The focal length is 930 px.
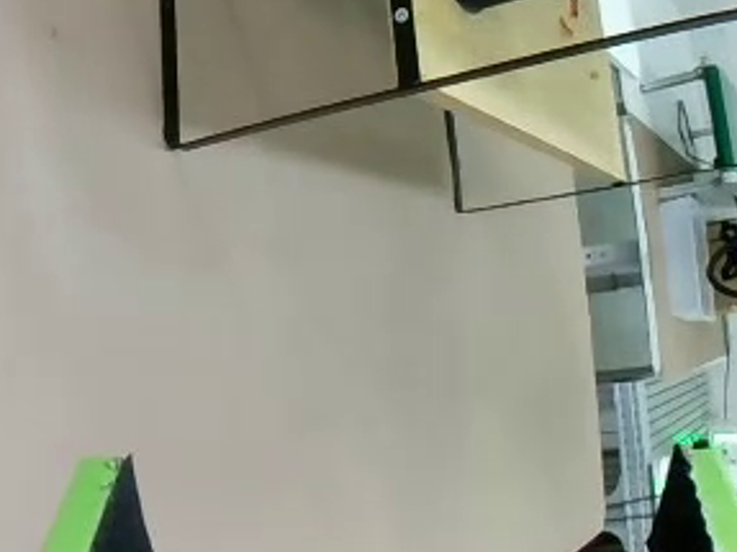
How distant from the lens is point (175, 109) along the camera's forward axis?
1.710 ft

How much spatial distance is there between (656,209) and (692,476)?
2.05 m

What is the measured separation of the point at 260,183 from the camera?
59.1 centimetres

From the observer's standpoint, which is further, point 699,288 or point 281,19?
point 699,288

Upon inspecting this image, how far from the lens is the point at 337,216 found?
2.206 feet

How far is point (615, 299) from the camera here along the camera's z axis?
6.828 feet

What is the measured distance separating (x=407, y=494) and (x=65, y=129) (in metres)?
0.40

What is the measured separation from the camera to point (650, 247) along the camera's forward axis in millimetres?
2011

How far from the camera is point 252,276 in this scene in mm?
573

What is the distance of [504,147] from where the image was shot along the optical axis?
98.9 centimetres

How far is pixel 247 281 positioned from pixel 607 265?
1628 mm

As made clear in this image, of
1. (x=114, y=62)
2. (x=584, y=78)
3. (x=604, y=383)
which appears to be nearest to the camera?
(x=114, y=62)

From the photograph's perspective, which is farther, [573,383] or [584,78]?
[573,383]

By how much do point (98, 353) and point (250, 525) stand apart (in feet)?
0.51

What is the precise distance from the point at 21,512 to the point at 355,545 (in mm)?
297

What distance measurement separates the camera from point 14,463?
39.8 centimetres

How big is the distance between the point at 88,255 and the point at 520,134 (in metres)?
0.27

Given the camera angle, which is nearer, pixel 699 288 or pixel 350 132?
pixel 350 132

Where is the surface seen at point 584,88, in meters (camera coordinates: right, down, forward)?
(0.167, -0.143, 0.694)

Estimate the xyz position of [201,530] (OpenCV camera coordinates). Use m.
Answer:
(-0.093, 0.144, 0.505)

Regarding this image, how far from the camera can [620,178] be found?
0.76m

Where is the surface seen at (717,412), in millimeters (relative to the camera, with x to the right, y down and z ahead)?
(1145, 458, 2897)

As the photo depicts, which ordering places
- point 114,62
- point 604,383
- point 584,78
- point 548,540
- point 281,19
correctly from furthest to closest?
point 604,383 > point 548,540 > point 584,78 > point 281,19 > point 114,62
